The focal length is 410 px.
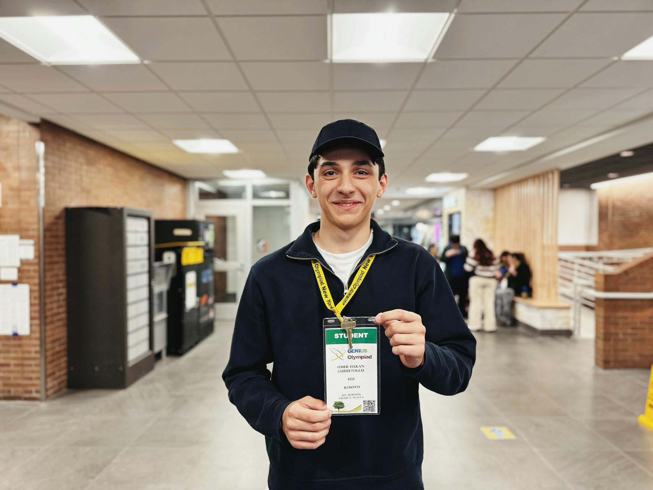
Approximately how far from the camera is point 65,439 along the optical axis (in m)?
3.33

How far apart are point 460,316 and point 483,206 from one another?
30.6 ft

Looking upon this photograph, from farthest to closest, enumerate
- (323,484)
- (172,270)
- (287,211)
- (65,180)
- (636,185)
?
1. (636,185)
2. (287,211)
3. (172,270)
4. (65,180)
5. (323,484)

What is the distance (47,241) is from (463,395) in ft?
15.2

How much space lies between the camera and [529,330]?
23.8 feet

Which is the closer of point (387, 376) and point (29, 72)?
point (387, 376)

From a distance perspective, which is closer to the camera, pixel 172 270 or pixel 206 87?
pixel 206 87

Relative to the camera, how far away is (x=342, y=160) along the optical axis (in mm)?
1185

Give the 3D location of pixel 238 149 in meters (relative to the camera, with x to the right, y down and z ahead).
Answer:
(-1.24, -1.35, 5.73)

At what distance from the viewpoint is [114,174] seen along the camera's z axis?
5672mm

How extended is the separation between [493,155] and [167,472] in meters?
5.75

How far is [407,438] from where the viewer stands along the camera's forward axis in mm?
1180

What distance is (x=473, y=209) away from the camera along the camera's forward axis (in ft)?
32.3

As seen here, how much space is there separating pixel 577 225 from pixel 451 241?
6059 millimetres

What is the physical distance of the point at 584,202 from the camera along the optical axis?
11.5 m

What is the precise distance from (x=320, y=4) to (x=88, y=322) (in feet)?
13.3

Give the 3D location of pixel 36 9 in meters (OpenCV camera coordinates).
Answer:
(-1.61, -1.31, 2.25)

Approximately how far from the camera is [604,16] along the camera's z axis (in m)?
2.33

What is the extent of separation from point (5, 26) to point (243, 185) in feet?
20.6

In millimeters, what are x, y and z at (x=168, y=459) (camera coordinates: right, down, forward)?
(-1176, 1595, 3014)

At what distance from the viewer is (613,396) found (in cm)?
420

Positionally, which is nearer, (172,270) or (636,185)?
(172,270)

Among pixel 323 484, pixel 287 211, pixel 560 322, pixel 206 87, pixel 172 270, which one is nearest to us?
pixel 323 484
